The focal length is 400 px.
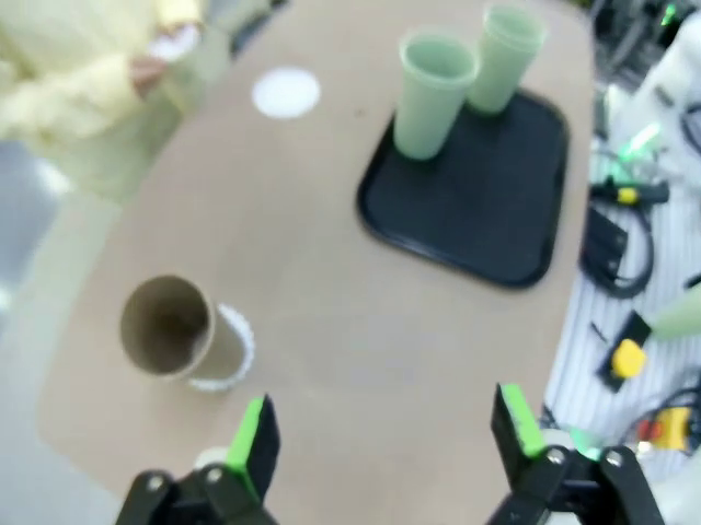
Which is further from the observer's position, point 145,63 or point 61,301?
point 61,301

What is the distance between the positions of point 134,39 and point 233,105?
21.5 centimetres

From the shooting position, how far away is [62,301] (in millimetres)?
1297

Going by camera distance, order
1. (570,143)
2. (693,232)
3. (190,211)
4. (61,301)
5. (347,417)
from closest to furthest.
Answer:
(347,417), (190,211), (570,143), (693,232), (61,301)

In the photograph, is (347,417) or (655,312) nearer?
(347,417)

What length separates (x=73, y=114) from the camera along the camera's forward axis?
0.463 metres

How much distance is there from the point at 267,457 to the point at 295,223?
0.392 meters

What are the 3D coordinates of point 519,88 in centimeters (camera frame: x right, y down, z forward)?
(28.4, -30.3, 57.9)

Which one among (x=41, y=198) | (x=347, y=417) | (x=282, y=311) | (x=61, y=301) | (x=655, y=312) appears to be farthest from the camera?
(x=41, y=198)

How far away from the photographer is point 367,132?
0.539m

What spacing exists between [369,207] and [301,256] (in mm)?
105

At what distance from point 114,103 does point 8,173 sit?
1784 mm

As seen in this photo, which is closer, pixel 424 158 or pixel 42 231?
pixel 424 158

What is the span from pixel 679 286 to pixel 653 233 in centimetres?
12.6

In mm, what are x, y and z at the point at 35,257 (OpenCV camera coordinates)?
(-1356, -53, 1358)

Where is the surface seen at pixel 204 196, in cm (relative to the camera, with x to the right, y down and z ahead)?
(-19.2, -9.7, 50.3)

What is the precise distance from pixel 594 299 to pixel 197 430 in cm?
65.1

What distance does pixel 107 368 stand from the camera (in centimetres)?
42.8

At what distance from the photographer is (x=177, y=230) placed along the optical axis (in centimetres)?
48.7

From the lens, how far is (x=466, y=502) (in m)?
0.386

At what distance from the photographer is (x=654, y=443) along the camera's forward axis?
0.477m

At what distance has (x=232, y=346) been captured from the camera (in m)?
0.367

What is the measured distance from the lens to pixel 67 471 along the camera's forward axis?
110.0 centimetres
